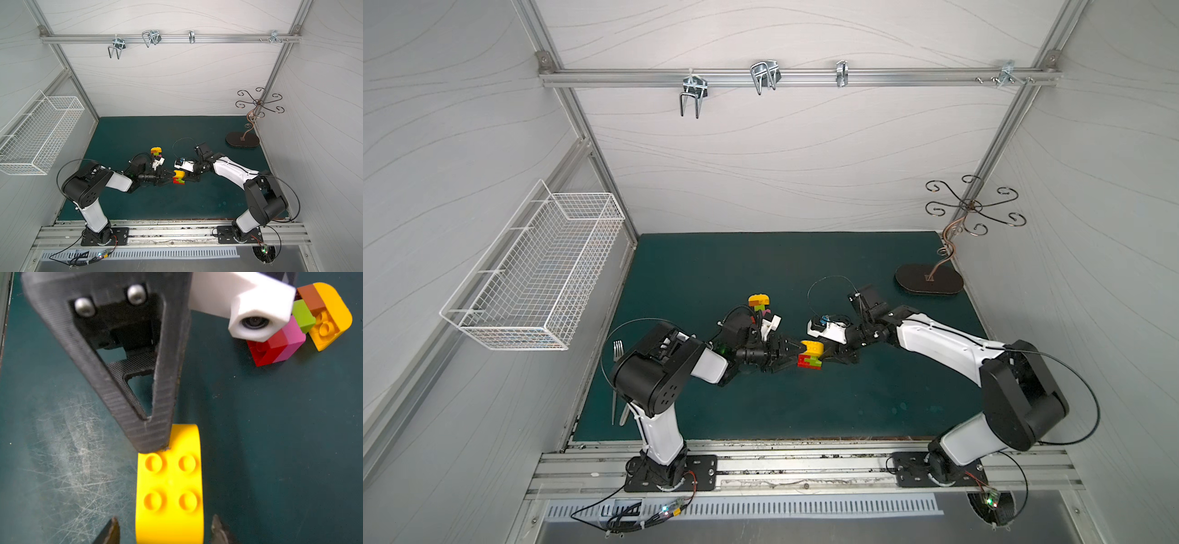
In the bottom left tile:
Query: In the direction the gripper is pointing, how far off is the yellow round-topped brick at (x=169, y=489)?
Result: Something like 0.2 in.
